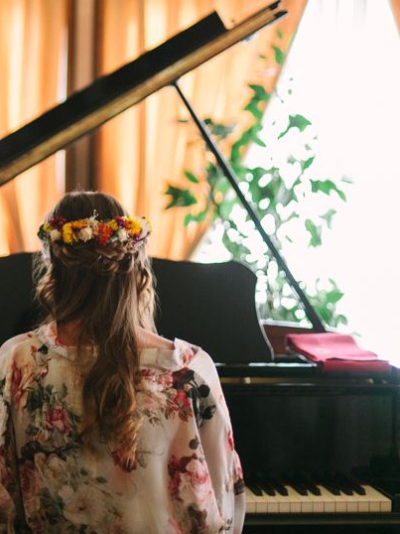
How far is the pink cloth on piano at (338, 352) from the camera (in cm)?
241.8
